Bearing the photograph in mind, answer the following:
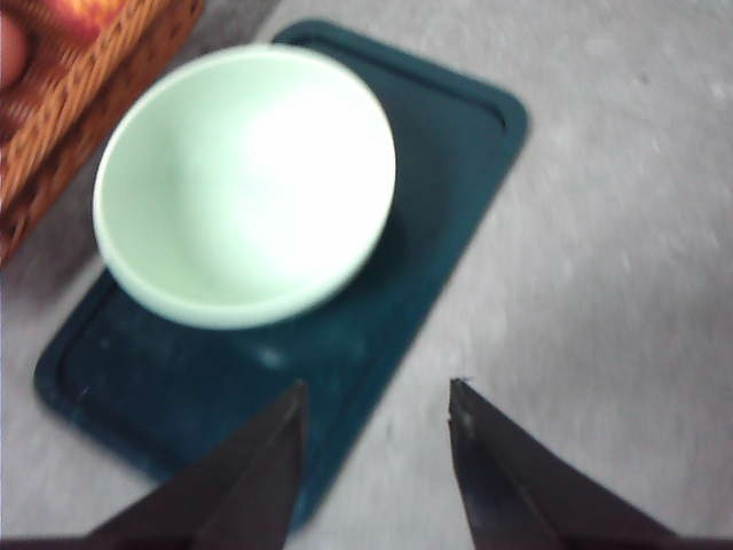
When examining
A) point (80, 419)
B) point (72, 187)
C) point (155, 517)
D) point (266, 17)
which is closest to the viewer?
point (155, 517)

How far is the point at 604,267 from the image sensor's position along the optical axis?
260 mm

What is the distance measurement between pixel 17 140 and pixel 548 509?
10.37 inches

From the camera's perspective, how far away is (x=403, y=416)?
24.7 centimetres

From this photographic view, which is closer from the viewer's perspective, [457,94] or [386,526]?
[386,526]

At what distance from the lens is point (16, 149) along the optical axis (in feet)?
0.77

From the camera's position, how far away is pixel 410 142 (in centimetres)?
28.8

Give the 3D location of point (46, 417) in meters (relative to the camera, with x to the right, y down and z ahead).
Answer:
(-0.166, 0.073, 0.262)

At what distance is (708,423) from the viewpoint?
234mm

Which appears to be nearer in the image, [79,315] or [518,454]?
[518,454]

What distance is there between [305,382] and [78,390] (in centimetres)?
11.5

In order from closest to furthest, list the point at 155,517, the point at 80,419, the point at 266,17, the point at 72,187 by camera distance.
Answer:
the point at 155,517 → the point at 80,419 → the point at 72,187 → the point at 266,17

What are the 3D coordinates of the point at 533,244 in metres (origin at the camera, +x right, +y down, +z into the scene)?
(0.081, -0.015, 0.267)

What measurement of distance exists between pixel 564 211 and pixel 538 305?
0.05 m

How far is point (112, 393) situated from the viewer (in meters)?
0.26

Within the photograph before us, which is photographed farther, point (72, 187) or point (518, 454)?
point (72, 187)

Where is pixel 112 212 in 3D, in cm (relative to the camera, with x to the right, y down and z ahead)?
(-11.4, -2.7, 22.6)

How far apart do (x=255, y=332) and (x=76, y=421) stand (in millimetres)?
95

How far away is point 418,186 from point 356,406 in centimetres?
12.0

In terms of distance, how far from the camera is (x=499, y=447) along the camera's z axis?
0.09 m

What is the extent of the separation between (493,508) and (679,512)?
18.5 cm

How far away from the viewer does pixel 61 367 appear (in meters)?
0.27

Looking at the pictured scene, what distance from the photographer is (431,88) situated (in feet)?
0.98
